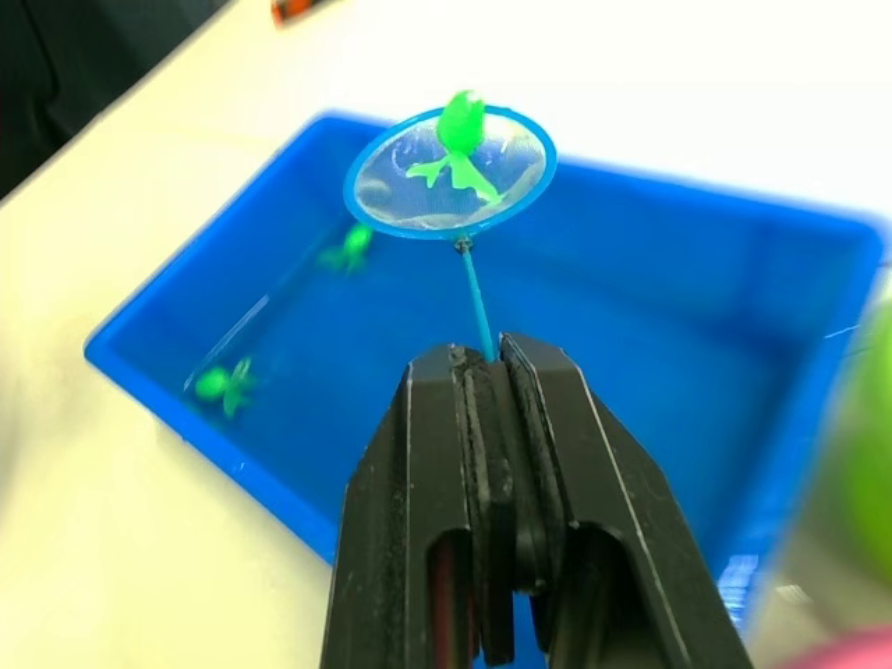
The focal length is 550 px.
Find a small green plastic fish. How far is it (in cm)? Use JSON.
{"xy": [215, 386], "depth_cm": 30.5}
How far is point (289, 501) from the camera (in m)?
0.187
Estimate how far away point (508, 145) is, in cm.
18.8
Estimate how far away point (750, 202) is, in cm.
20.0
